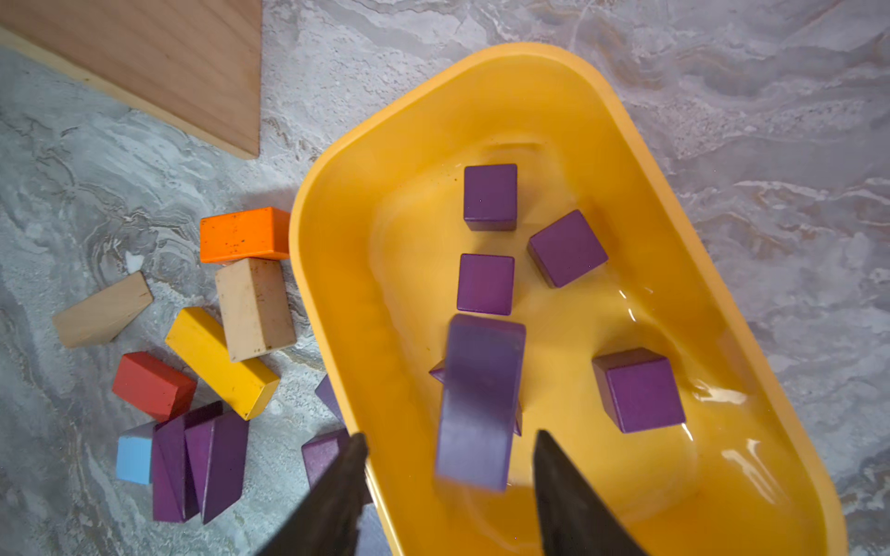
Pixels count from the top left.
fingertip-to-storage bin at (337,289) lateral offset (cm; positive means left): 6.1
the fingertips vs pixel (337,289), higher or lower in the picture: lower
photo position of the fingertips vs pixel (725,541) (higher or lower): higher
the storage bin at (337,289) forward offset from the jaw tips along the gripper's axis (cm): 8.8
